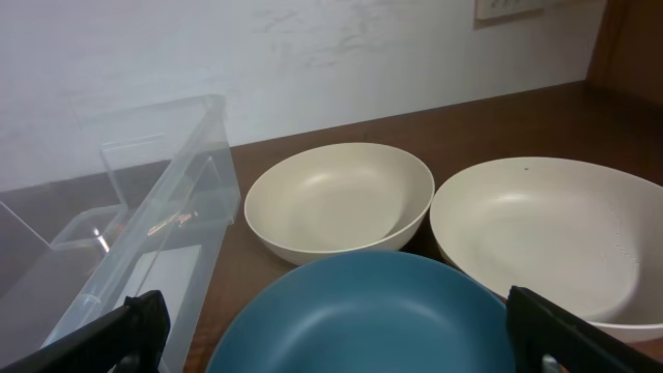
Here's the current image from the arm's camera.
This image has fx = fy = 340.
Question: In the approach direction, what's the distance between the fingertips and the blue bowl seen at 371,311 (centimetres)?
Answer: Looks like 13.5 cm.

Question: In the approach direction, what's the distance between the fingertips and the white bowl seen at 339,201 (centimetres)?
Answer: Looks like 30.5 cm.

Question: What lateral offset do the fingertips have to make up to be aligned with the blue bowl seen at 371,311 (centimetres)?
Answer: Close to 3.4 cm right.

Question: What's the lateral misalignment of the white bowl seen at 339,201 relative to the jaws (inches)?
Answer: 0.4 in right, approximately.

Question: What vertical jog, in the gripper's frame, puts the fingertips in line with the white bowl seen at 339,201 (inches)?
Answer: Go 4.9 in down.

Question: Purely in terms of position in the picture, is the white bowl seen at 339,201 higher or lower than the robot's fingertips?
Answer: The white bowl seen at 339,201 is higher in the picture.

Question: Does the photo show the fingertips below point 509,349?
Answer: No.

